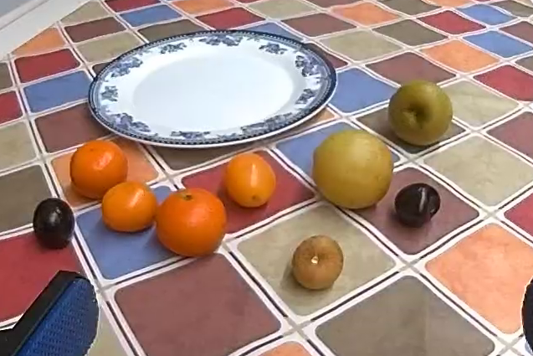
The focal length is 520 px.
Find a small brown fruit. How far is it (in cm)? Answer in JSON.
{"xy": [318, 262], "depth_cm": 25.9}
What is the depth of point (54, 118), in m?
0.413
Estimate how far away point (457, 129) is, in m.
0.412
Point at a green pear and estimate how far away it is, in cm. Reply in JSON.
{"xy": [421, 113], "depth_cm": 36.9}
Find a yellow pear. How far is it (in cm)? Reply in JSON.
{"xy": [351, 167], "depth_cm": 30.4}
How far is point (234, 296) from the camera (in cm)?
26.2
